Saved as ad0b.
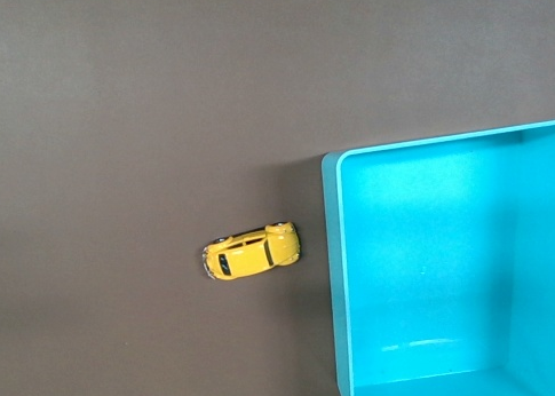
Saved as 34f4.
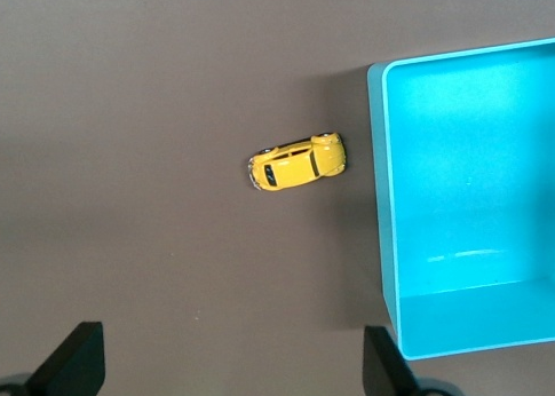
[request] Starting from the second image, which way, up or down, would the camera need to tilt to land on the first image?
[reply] Up
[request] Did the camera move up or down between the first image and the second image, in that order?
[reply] Down
